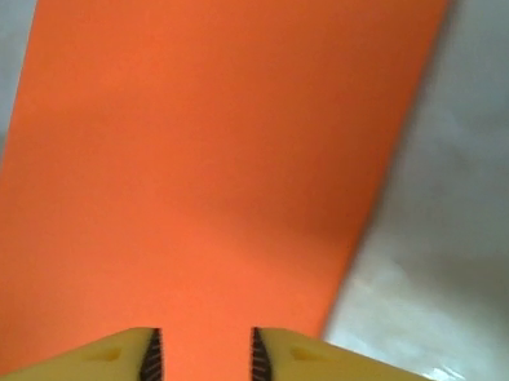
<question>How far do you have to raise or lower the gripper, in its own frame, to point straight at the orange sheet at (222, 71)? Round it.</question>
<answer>4 centimeters up.</answer>
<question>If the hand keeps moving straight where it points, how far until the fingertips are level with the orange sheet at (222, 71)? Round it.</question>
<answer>5 centimeters.</answer>
